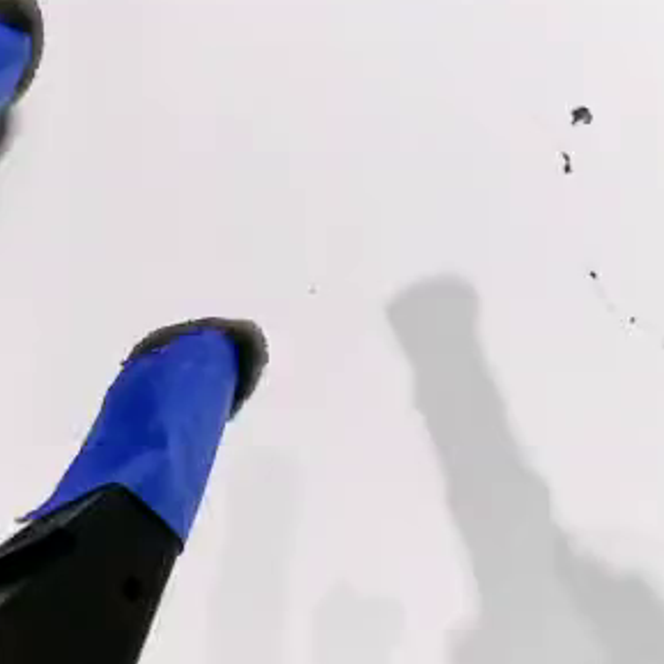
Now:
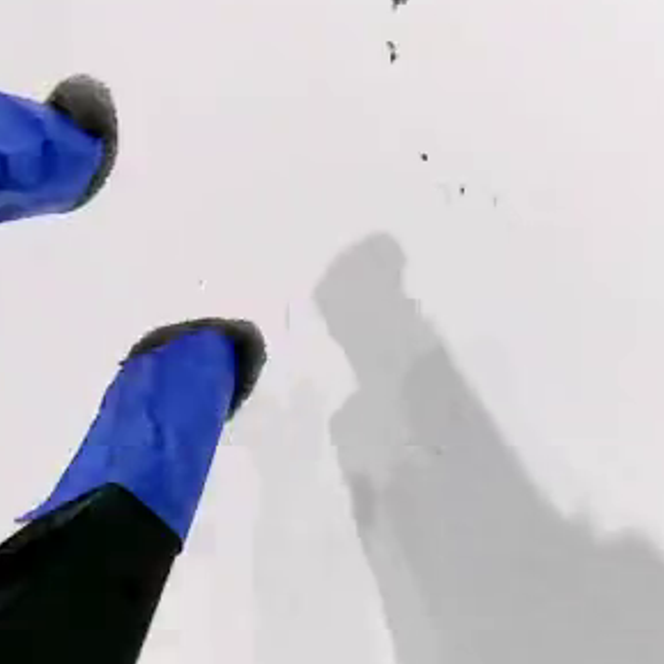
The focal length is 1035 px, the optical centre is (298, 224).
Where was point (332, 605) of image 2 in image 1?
out of view
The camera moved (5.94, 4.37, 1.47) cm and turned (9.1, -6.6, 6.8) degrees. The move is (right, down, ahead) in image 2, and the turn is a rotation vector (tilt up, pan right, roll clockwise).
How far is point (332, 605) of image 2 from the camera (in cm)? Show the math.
Same point in image 1: out of view, so can't triangulate
Estimated depth ~ 13.5 cm
